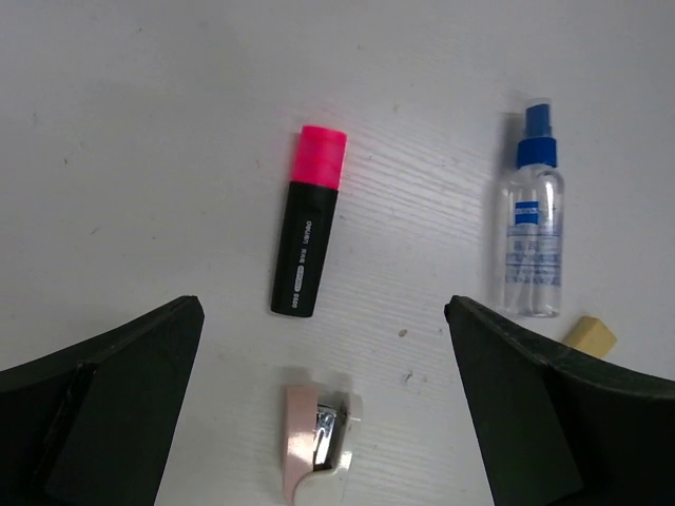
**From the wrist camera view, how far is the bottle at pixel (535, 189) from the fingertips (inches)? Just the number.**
6.3

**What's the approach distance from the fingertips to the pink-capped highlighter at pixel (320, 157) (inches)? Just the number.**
4.0

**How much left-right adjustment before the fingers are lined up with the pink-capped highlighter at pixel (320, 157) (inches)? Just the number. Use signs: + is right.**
-0.2

